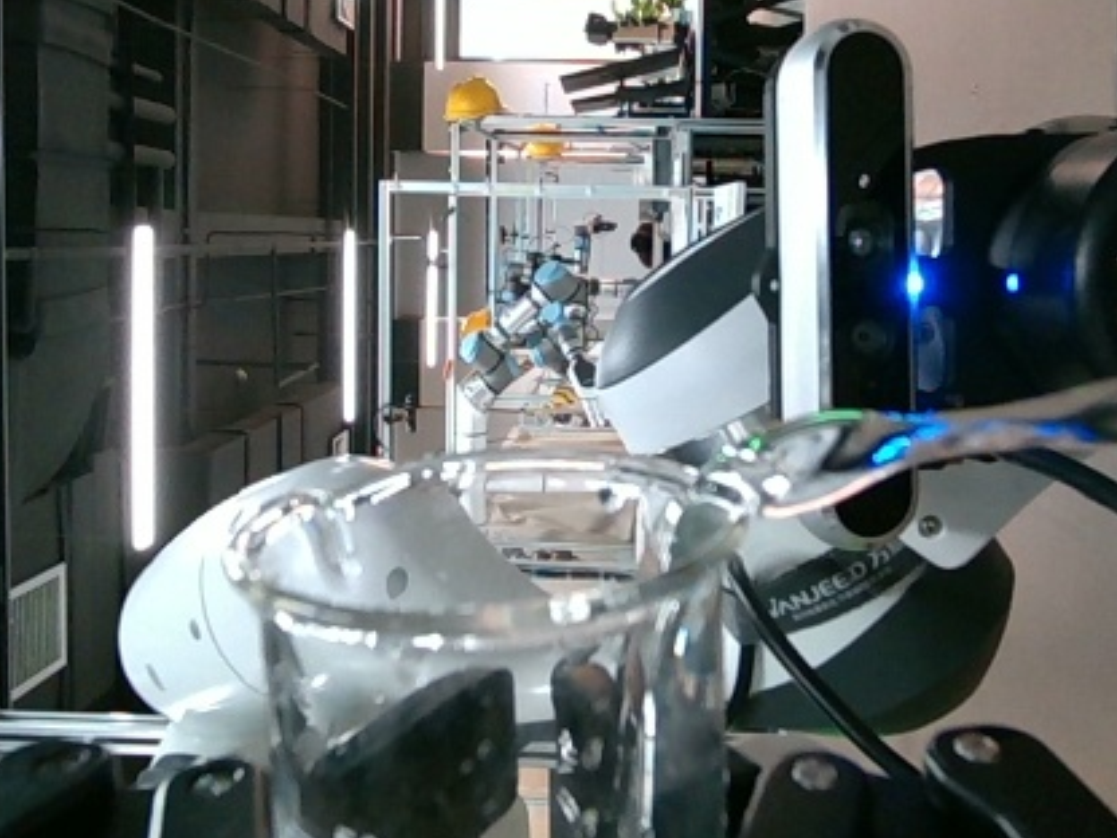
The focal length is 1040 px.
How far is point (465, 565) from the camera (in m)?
0.136
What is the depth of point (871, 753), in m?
0.261
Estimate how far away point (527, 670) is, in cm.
10.1
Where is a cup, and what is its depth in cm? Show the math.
Position in the image: (492, 624)
Edges: (269, 692), (723, 692)
Apparent span = 723 - 269 = 454 px
Physical span ≈ 4.8 cm
Depth = focal length · physical span / apparent span = 1040 · 4.8 / 454 = 11.0 cm
